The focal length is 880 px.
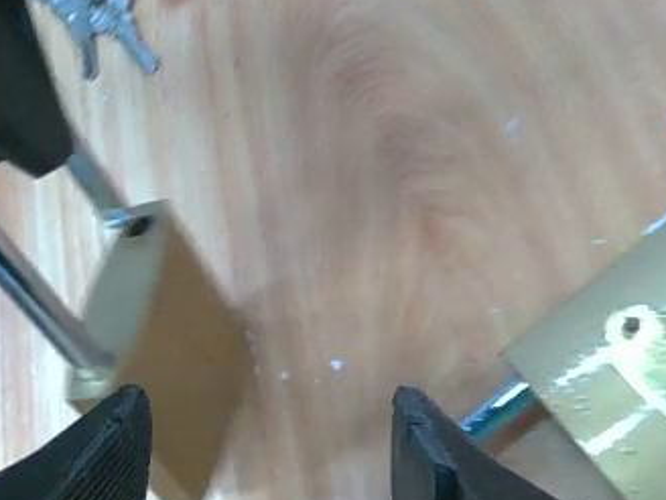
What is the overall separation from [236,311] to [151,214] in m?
0.05

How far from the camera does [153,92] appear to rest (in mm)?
273

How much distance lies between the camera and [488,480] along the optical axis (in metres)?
0.10

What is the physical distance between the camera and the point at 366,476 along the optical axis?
0.673 ft

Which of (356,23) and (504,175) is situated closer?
(504,175)

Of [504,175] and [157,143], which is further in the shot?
[157,143]

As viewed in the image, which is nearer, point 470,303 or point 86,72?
point 470,303

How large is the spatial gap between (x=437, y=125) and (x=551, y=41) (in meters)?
0.04

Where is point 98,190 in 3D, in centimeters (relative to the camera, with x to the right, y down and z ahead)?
(-5.2, -1.3, 19.1)

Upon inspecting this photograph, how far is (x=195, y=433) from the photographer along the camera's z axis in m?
0.19

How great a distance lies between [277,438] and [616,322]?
8.6cm

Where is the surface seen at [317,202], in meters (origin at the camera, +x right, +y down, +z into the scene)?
(-0.004, -0.013, 0.238)

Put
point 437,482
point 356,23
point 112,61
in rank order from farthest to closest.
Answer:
1. point 112,61
2. point 356,23
3. point 437,482

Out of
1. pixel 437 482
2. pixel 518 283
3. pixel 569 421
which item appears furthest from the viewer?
pixel 518 283

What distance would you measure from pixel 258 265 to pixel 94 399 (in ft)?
0.27

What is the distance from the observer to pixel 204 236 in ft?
0.81

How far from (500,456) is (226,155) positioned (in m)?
0.12

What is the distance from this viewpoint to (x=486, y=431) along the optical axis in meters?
0.19

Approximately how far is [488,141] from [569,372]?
2.76 inches

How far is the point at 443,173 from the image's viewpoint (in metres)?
0.23

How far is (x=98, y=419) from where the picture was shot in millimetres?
123

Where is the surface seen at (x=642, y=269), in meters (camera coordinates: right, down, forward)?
(0.066, 0.004, 0.189)

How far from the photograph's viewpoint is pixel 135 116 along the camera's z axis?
0.894 ft
